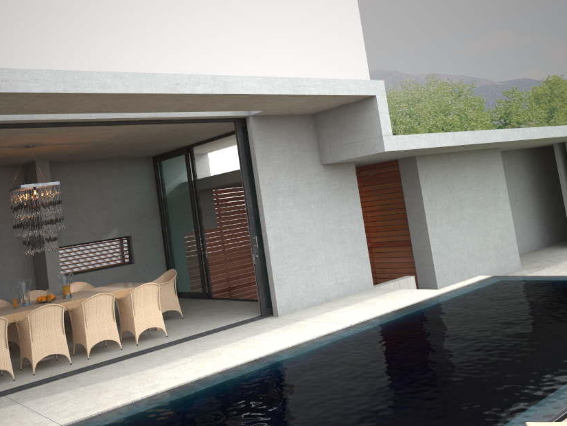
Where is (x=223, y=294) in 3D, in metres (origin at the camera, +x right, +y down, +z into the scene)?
(-1.51, 2.02, 15.52)

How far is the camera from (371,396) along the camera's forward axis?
5544 mm

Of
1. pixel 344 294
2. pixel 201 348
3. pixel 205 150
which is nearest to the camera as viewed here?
pixel 201 348

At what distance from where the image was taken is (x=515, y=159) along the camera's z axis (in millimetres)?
17959

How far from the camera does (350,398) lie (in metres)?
5.55

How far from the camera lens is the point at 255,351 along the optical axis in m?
7.81

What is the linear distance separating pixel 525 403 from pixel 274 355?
3.29 meters

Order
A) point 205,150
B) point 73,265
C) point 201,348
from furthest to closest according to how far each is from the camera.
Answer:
point 205,150, point 73,265, point 201,348

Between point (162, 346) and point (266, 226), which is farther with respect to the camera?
point (266, 226)

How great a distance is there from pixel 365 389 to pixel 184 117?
5.03 meters

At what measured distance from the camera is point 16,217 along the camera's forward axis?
957 cm

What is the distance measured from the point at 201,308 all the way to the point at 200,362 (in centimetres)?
419

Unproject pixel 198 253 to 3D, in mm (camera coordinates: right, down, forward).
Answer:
(-1807, 838, 12973)

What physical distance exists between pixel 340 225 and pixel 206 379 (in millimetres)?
4771

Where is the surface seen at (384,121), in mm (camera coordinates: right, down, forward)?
(1619, -1462, 9679)

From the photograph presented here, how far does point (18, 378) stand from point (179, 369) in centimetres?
230

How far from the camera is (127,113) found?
8440mm

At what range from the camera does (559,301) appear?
8.11 m

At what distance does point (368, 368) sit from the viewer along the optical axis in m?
6.38

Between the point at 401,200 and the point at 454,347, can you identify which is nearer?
the point at 454,347

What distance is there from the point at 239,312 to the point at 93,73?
17.6ft

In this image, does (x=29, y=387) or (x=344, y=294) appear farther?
(x=344, y=294)

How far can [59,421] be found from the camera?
6.11m
